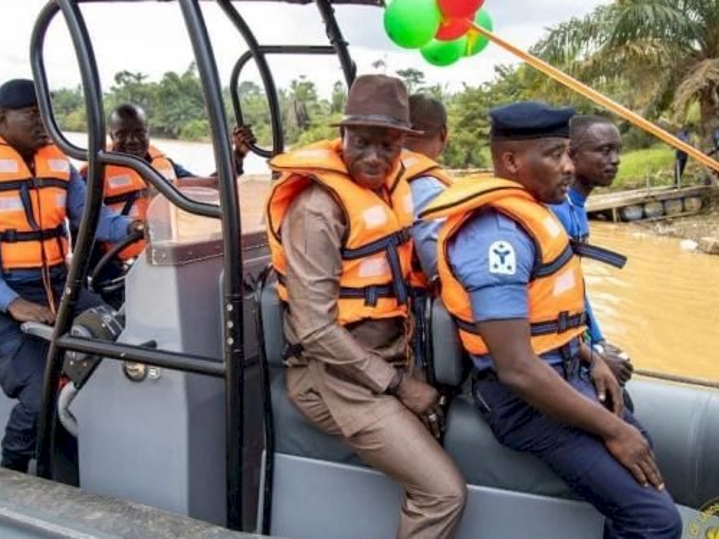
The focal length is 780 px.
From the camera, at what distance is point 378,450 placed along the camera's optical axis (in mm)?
1771

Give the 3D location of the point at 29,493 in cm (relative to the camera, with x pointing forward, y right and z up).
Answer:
(181, -78, -53)

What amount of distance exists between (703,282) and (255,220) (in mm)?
9093

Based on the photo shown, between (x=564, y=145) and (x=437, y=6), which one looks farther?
(x=437, y=6)

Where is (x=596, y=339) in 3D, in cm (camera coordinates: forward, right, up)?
(255, 76, -23)

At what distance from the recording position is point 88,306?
2538mm

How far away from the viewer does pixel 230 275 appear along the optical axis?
5.70 ft

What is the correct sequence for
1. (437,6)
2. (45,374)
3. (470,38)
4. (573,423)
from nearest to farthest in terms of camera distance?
1. (573,423)
2. (45,374)
3. (437,6)
4. (470,38)

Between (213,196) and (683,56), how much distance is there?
44.8 ft

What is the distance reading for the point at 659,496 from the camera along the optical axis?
1.73m

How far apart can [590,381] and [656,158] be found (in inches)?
850

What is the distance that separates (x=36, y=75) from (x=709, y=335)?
7268mm

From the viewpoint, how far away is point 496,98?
2719cm

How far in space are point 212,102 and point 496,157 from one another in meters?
0.68

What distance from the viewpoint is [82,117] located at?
1.96m

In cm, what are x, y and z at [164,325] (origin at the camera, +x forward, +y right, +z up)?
(193, -49, -14)

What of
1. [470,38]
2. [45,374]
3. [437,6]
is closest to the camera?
[45,374]

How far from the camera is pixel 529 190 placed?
6.03 feet

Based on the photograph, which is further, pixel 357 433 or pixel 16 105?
pixel 16 105

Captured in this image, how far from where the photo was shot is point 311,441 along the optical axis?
1948mm

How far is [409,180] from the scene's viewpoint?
230 cm

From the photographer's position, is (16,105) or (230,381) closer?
(230,381)

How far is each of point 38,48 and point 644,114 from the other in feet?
47.9
